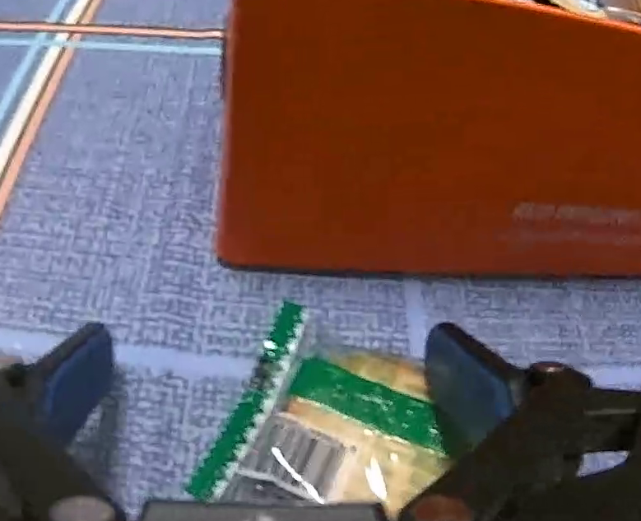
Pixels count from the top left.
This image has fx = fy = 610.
the depth at the spot at pixel (158, 309) in centimetres? Reply in plain English.
It's about 18.4 centimeters away.
Identify the one closer to the camera: the spot at pixel (308, 481) or the spot at pixel (550, 414). Reply in plain English.
The spot at pixel (550, 414) is closest.
When you look at this picture and think about how far things are from the camera, which would you say is nearer, the spot at pixel (462, 20) or the spot at pixel (551, 169)? Reply in plain English.
That's the spot at pixel (462, 20).
Give the depth of the spot at pixel (527, 147) relative to the camera. Give it in centimetres. Reply in plain English.
Estimated at 15.7 centimeters.
Checking: how far is the spot at pixel (367, 407) from the spot at pixel (551, 169) in centimetres? Reply in plain English.
Best guess: 8.2 centimeters.
What's the camera depth reading for the spot at pixel (367, 407) in centimetres? Reply in plain English.
15.5 centimeters from the camera.
